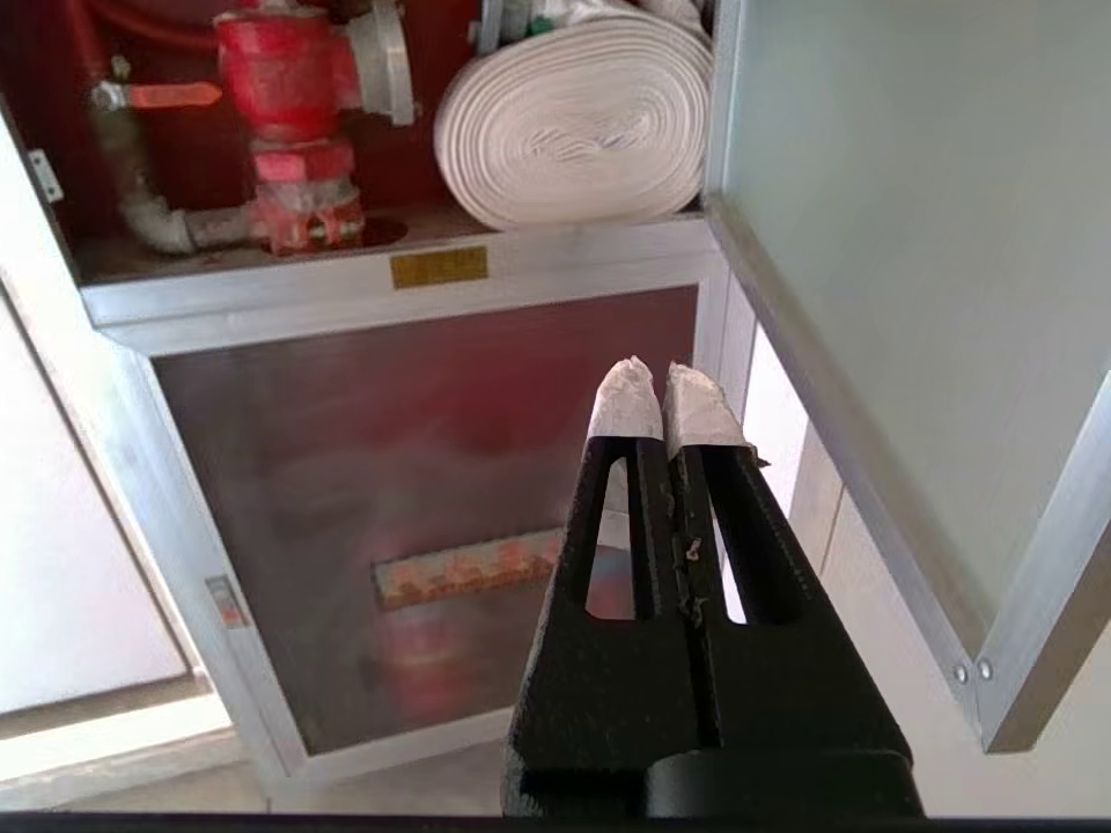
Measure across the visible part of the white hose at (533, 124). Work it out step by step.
Physical span ≈ 25.8 cm
Opposite edges: (435, 131), (708, 113)
Apparent span = √((708 − 435)² + (131 − 113)²) = 274 px
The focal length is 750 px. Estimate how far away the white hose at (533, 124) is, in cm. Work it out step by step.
Distance = focal length × physical span / apparent span = 750 × 25.8 / 274 = 70.6 cm
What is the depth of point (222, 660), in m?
0.919
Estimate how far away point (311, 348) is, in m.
0.728
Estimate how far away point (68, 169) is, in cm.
65.9
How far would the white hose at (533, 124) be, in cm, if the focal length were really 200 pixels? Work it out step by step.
Distance = focal length × physical span / apparent span = 200 × 25.8 / 274 = 18.8 cm
